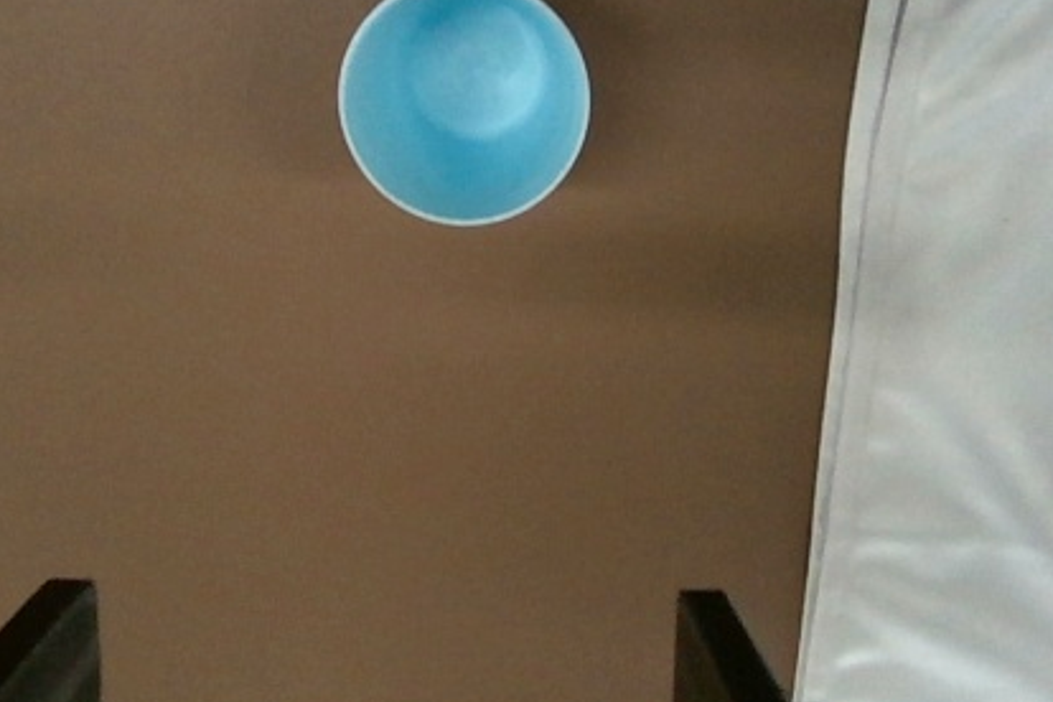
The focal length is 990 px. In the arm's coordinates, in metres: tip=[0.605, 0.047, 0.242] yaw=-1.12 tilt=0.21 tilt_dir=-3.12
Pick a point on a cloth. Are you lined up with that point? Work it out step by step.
Cloth: at (1033, 596)
Where the gripper would land: (478, 248)
Offset right in the picture ≈ 0.241 m
Offset up in the picture ≈ -0.156 m
Picture right, in the arm's axes = (cos(yaw), sin(yaw)) = (cos(-1.12), sin(-1.12)) = (0.436, -0.900)
Picture up, in the arm's axes = (-sin(yaw), cos(yaw)) = (0.900, 0.436)
Move = offset right × picture right + offset up × picture up = 0.241 × (0.436, -0.900) + (-0.156) × (0.900, 0.436) = (-0.035, -0.285) m
New position = tip + move = (0.605, 0.047) + (-0.035, -0.285) = (0.570, -0.238) m
Distance to move = √((-0.035)² + (-0.285)²) = 0.287 m
Lined up (within 0.02 m)? 0.287 ≥ 0.02, so no
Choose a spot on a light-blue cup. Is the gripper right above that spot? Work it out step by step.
Light-blue cup: at (461, 72)
Where the gripper would land: (478, 248)
Offset right in the picture ≈ -0.006 m
Offset up in the picture ≈ 0.071 m
Picture right, in the arm's axes = (cos(yaw), sin(yaw)) = (cos(-1.12), sin(-1.12)) = (0.436, -0.900)
Picture up, in the arm's axes = (-sin(yaw), cos(yaw)) = (0.900, 0.436)
Move = offset right × picture right + offset up × picture up = -0.006 × (0.436, -0.900) + 0.071 × (0.900, 0.436) = (0.061, 0.036) m
New position = tip + move = (0.605, 0.047) + (0.061, 0.036) = (0.666, 0.083) m
Distance to move = √(0.061² + 0.036²) = 0.071 m
Lined up (within 0.02 m)? 0.071 ≥ 0.02, so no
